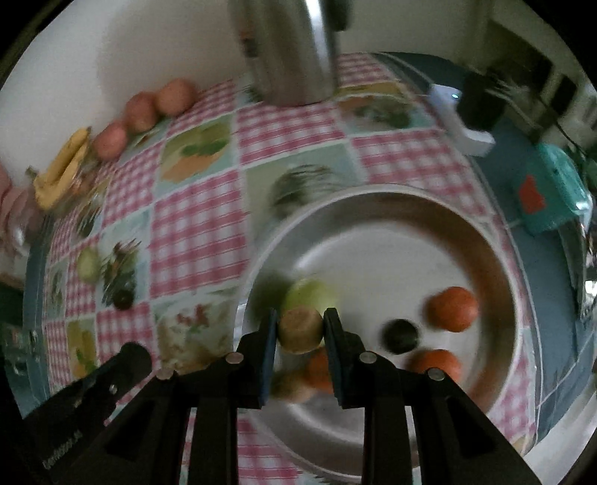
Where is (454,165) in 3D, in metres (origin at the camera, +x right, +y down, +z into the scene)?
(0.176, -0.102, 0.197)

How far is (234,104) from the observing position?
0.927 ft

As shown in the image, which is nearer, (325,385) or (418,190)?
(325,385)

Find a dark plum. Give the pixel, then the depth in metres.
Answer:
(401,335), 0.144 metres

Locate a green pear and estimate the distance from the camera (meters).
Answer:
[311, 294], 0.150 meters

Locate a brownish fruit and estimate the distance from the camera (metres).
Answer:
[292,386], 0.146 metres

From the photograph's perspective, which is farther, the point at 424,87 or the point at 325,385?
the point at 424,87

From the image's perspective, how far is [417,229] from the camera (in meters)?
0.175

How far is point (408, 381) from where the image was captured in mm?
70

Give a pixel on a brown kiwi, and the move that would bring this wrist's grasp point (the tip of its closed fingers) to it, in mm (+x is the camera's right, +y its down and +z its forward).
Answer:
(300, 328), offset (1, -1, -19)

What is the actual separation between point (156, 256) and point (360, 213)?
0.705 feet

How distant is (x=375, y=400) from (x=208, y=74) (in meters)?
0.486

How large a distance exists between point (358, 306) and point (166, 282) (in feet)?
0.617

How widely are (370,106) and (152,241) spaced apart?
0.316 m

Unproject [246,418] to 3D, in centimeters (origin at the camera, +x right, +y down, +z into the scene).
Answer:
(-4.4, 14.0, 15.9)

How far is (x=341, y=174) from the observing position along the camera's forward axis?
213 millimetres

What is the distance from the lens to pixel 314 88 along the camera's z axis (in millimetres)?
235

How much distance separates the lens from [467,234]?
5.94 inches

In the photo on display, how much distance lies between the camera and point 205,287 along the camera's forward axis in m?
0.201

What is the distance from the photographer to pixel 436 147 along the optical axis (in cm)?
20.7

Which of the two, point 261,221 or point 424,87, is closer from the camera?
point 261,221

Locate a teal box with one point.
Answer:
(556, 190)
